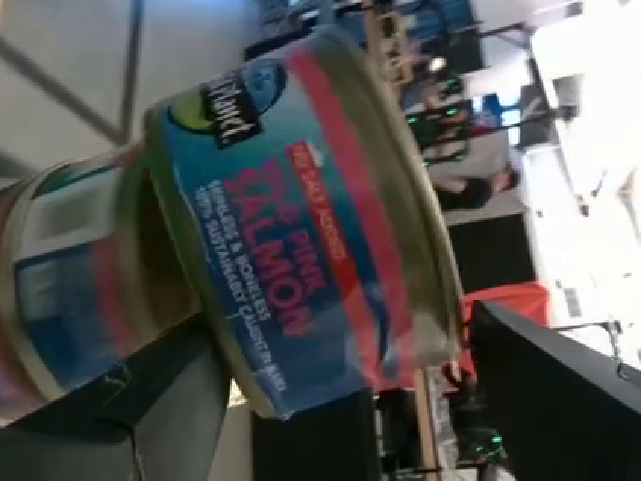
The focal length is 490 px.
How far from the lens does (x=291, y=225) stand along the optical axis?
9.6cm

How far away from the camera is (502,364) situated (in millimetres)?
91

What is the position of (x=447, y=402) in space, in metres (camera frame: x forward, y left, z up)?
(3.042, -0.782, -0.997)

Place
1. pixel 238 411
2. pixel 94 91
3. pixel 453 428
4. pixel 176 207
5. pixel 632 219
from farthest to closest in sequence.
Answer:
pixel 632 219, pixel 453 428, pixel 238 411, pixel 94 91, pixel 176 207

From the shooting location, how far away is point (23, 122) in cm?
143.5

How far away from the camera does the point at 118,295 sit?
0.115 metres

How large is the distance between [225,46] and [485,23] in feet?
8.046

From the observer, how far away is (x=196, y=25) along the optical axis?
2617 mm

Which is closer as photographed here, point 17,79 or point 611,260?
point 17,79

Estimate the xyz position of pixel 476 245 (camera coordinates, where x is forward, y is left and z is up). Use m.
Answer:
(4.838, -1.520, -0.043)

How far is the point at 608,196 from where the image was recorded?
157.74 inches

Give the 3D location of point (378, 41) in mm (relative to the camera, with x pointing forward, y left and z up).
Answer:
(3334, -387, 1337)

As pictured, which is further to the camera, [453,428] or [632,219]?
[632,219]

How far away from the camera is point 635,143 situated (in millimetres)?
3912

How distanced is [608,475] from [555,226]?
4505 mm

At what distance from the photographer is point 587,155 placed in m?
4.042

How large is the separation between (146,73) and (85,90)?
0.430m

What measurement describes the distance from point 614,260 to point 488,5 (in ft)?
7.731

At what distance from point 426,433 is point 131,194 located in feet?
8.377

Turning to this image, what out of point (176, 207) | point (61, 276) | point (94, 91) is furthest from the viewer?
point (94, 91)

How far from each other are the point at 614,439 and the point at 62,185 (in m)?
0.134

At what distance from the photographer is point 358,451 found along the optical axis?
2.223 meters

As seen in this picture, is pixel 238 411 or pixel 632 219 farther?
pixel 632 219
